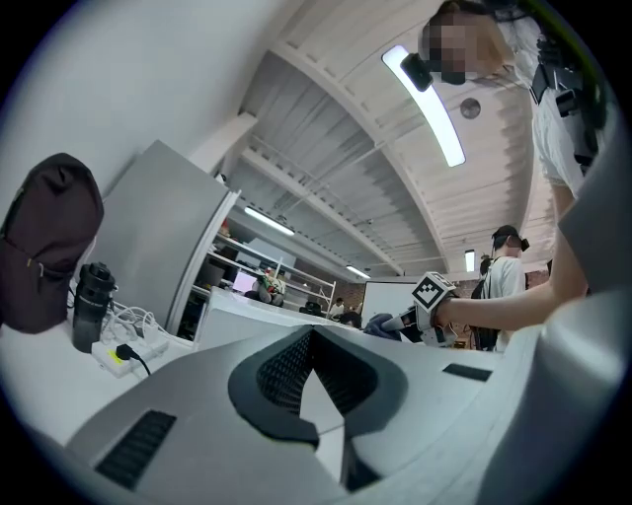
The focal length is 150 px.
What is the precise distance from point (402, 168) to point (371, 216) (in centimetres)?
135.2

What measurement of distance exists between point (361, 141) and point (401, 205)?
4.280 feet

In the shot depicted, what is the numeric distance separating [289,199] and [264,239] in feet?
5.065

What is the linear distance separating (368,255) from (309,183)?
115.92 inches

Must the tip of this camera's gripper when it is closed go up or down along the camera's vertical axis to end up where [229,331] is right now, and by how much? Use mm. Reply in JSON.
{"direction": "down", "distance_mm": 50}

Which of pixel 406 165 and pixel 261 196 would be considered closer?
pixel 406 165

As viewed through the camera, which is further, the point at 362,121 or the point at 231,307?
the point at 362,121

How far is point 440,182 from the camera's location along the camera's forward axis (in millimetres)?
1621

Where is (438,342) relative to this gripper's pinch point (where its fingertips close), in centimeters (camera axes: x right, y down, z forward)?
(24.4, 13.4, 11.0)

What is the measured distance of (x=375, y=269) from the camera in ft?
15.383

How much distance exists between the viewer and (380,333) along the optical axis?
0.324m

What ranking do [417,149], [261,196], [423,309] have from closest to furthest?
[423,309] < [417,149] < [261,196]

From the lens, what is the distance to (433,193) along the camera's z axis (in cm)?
183.5

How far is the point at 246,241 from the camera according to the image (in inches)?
172.47

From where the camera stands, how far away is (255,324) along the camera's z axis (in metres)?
0.179

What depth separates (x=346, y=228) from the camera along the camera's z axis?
120.05 inches

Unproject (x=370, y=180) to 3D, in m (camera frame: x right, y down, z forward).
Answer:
(0.845, -1.048, 2.038)

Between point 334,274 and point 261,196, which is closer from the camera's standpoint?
point 261,196

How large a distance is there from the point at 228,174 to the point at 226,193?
173.7 centimetres

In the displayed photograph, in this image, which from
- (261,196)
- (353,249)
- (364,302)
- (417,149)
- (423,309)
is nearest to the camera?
(423,309)

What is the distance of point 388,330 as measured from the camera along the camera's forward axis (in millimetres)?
316

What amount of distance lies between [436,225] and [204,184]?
3.408 meters

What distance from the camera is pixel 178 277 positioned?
0.521 meters

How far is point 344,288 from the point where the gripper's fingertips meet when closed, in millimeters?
5061

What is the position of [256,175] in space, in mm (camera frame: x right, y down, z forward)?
(-1078, -1402, 2481)

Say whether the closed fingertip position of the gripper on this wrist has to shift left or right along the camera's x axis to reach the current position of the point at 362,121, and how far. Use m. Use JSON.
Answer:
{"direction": "right", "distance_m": 0.463}

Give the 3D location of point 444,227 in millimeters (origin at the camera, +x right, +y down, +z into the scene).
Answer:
(2545, -453, 2344)
